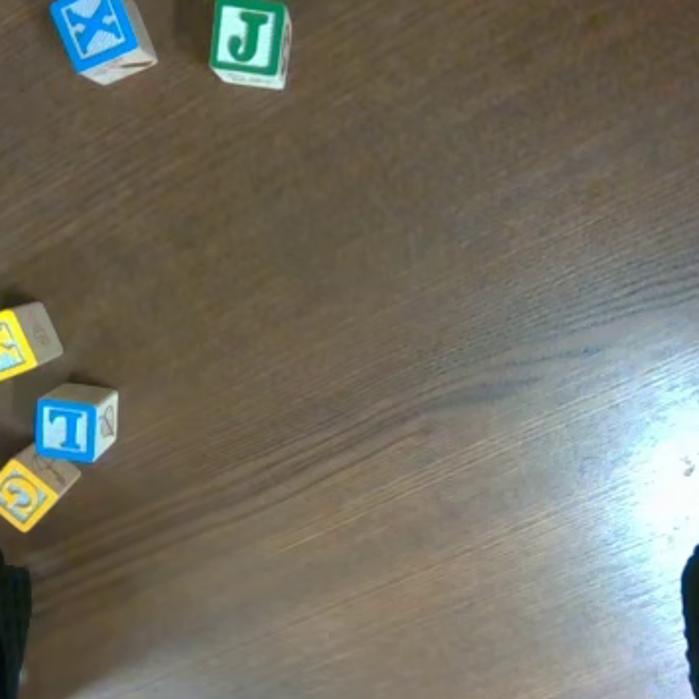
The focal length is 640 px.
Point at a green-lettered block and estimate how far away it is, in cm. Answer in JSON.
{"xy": [253, 40], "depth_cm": 27.6}
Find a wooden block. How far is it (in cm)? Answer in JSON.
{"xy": [10, 341], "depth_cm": 30.7}
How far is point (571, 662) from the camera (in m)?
0.367
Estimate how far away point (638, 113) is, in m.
0.303
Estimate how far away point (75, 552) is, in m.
0.364
